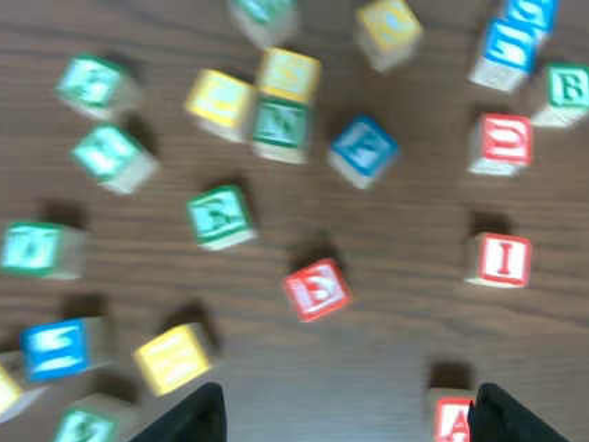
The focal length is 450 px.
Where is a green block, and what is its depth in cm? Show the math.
Location: (217, 209)
Edges: (194, 227), (246, 208)
Size in the image = √((246 − 194)² + (227 − 208)²) = 55 px
Real size ≈ 3.3 cm
Depth = focal length × real size ÷ size in the image = 450 × 3.3 ÷ 55 = 27.0 cm
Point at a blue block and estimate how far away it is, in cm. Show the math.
Location: (53, 342)
Edges: (25, 356), (87, 345)
Size in the image = √((87 − 25)² + (356 − 345)²) = 63 px
Real size ≈ 3.5 cm
Depth = focal length × real size ÷ size in the image = 450 × 3.5 ÷ 63 = 25.0 cm
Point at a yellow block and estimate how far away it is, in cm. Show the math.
Location: (172, 362)
Edges: (143, 376), (199, 344)
Size in the image = √((199 − 143)² + (376 − 344)²) = 64 px
Real size ≈ 3.6 cm
Depth = focal length × real size ÷ size in the image = 450 × 3.6 ÷ 64 = 25.3 cm
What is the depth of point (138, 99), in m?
0.303
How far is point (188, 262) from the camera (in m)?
0.294
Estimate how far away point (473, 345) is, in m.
0.297
